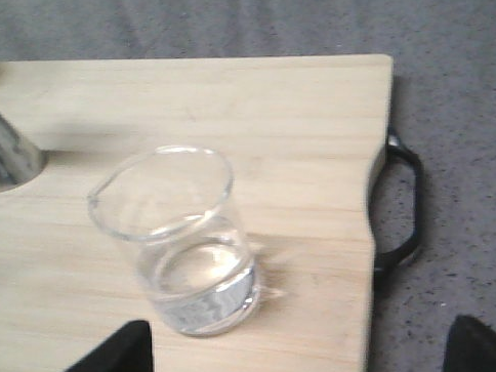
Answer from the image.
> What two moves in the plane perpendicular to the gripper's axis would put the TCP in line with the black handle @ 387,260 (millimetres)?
37 millimetres right, 25 millimetres down.
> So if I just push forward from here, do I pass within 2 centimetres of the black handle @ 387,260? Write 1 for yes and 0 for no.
0
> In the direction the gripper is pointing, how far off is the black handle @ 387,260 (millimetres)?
101 millimetres.
